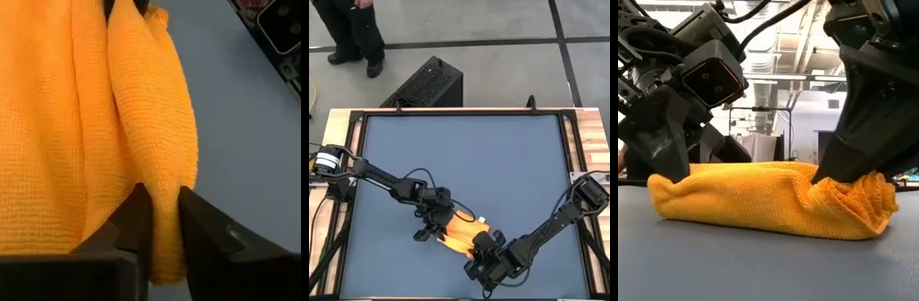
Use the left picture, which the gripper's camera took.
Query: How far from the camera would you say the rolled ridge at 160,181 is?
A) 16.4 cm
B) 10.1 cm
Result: B) 10.1 cm
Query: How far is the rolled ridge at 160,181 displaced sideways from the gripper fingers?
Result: Left by 0.2 cm
